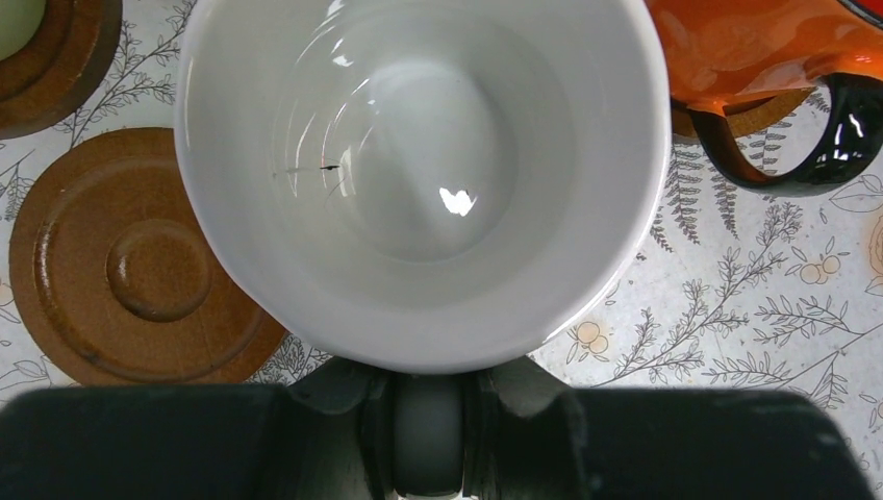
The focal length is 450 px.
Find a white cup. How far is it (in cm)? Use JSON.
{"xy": [422, 177], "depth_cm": 11.6}
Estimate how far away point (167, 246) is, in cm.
17.6
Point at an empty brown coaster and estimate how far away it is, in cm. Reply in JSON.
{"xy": [115, 276], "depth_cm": 17.5}
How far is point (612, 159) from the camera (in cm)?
8.6
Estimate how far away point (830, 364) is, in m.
0.204
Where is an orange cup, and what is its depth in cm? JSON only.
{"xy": [759, 52], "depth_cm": 12.4}
